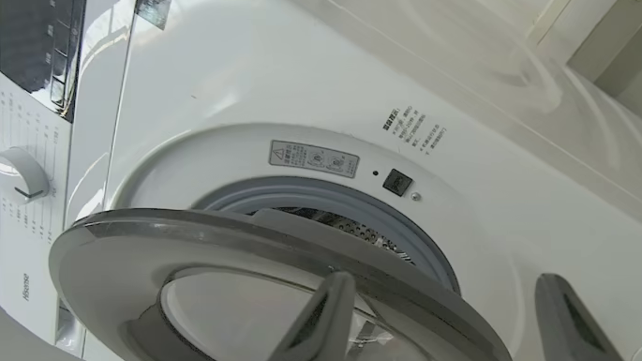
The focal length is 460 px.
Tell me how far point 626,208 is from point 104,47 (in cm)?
46.4

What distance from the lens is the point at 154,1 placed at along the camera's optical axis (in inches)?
15.59

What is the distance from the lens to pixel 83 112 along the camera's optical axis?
0.469 m

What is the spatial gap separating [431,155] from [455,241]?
111mm

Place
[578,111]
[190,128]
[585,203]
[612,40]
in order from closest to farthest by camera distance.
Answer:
[585,203] < [190,128] < [578,111] < [612,40]

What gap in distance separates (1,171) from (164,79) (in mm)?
224

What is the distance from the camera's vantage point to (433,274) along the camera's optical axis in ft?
1.558

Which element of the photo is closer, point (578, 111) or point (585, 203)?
point (585, 203)

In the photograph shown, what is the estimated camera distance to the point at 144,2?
0.399 meters

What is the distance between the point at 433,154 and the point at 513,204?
0.087 metres

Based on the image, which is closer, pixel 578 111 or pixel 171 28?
pixel 171 28

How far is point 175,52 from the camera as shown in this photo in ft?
1.353

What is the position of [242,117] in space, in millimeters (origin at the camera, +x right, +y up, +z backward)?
(-64, 51, -429)

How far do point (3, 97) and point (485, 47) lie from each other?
0.485 metres

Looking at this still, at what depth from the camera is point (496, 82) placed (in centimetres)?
46.4

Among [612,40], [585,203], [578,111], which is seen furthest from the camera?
[612,40]

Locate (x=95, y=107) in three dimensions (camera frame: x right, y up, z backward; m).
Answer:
(-0.191, 0.060, -0.463)

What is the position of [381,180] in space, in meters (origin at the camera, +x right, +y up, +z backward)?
(0.057, 0.000, -0.444)

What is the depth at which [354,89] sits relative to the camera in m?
0.386

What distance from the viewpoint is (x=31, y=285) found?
636 mm

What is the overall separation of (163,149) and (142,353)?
9.62 inches

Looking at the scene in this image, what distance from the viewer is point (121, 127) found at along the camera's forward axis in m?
0.467

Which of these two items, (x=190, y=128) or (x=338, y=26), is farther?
(x=190, y=128)
